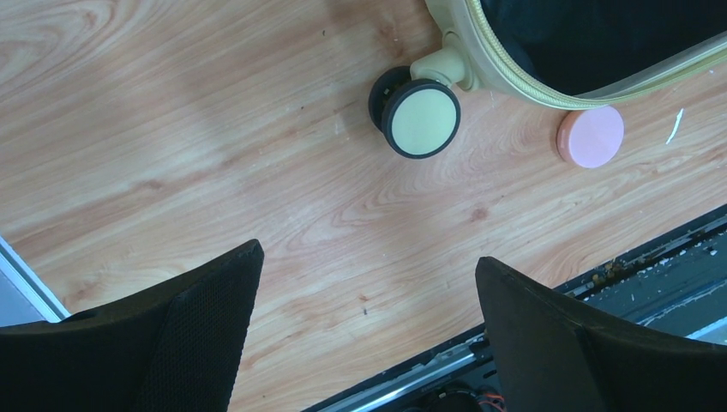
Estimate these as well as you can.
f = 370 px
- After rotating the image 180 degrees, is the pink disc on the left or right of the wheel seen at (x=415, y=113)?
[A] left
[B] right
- A
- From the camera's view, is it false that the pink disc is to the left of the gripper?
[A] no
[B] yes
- B
